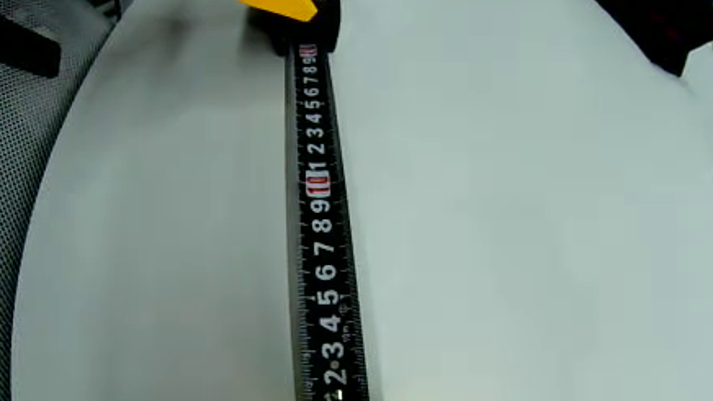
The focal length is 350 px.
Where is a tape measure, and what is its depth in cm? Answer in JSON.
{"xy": [327, 318], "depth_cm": 12.1}
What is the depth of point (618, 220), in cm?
15.7
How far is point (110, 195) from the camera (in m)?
0.16
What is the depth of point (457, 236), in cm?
15.3
